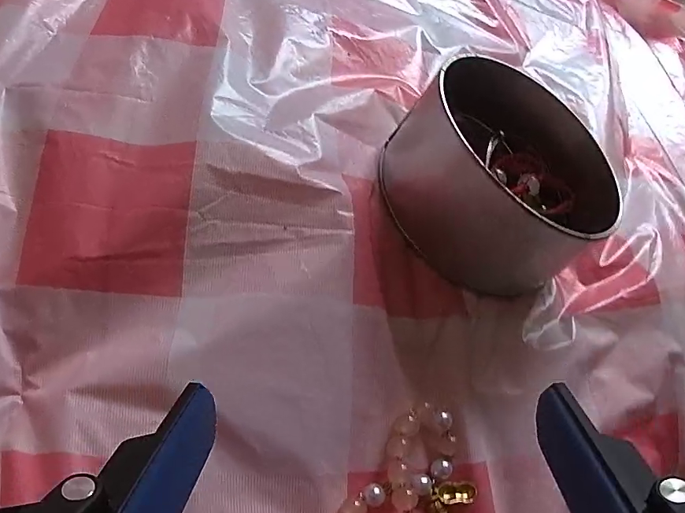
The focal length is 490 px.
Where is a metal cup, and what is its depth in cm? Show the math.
Pixel: (453, 209)
Endpoints: (416, 103), (571, 259)
Apparent size = √((571 - 416)² + (259 - 103)²) = 220 px
True size ≈ 8.4 cm
Depth = focal length · true size / apparent size = 490 · 8.4 / 220 = 18.7 cm
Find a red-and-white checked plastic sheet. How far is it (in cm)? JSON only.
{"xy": [76, 103], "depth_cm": 14.6}
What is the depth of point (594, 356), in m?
0.195
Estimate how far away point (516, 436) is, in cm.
17.0
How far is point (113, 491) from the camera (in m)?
0.070
